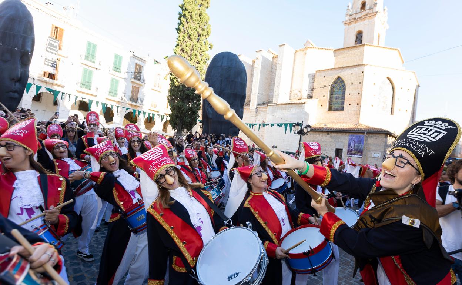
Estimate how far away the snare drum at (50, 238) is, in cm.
253.7
